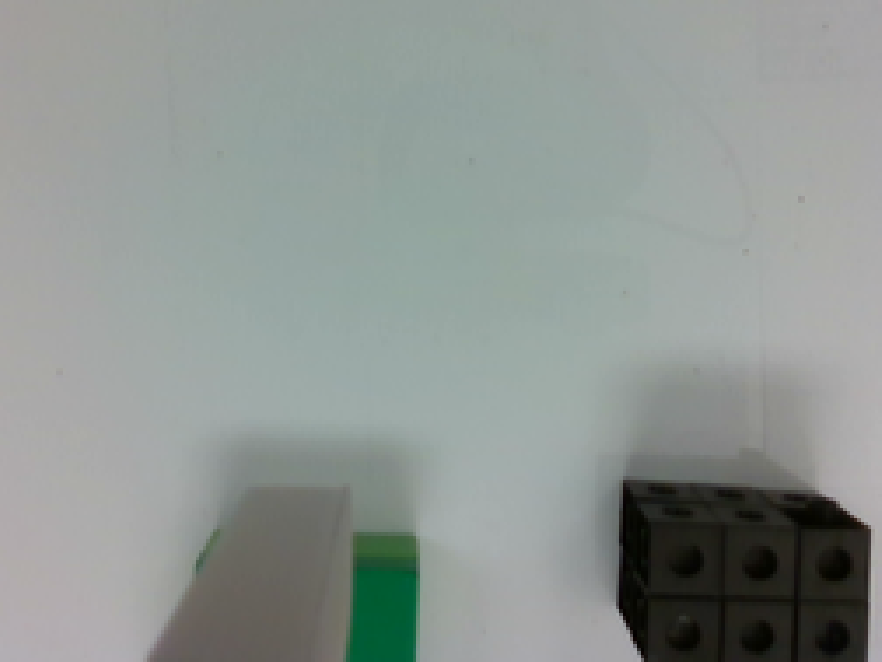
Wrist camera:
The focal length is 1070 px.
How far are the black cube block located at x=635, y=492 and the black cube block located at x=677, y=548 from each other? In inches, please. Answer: 1.0 inches.
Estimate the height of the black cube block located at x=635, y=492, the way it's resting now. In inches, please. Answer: 0.7 inches.
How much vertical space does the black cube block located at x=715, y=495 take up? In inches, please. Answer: 0.8 inches.
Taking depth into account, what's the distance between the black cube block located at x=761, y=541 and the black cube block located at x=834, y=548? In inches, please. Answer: 0.8 inches.
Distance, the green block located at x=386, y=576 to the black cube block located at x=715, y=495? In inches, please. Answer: 3.7 inches.
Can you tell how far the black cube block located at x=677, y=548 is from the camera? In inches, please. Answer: 11.0 inches.
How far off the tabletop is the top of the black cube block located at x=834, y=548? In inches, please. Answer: 1.5 inches.
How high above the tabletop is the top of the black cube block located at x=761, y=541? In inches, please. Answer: 1.5 inches.
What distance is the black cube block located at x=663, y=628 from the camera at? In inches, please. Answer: 11.0 inches.
